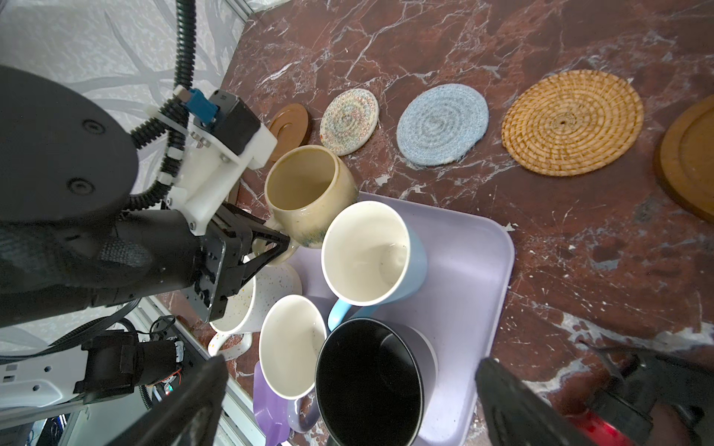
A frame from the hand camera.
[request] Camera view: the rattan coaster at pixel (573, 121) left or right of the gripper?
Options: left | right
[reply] right
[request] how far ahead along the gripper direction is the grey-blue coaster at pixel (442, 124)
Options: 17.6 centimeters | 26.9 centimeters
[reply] 26.9 centimeters
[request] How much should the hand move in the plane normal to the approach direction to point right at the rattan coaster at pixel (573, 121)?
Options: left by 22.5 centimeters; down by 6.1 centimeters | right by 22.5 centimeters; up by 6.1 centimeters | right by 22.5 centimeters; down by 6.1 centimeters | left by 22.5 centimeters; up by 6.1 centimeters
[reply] right by 22.5 centimeters; up by 6.1 centimeters
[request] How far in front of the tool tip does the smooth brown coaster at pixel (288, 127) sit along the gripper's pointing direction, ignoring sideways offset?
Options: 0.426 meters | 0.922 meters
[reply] 0.426 meters
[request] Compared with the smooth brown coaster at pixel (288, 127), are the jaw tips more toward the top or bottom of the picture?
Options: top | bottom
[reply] bottom
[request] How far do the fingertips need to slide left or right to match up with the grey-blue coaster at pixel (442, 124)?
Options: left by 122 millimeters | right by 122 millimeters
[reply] right by 122 millimeters
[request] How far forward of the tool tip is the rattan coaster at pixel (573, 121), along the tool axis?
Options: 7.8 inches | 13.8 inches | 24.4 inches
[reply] 7.8 inches
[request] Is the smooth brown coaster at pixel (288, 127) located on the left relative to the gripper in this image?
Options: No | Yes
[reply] Yes
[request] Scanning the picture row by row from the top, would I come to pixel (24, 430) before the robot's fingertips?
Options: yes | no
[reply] no
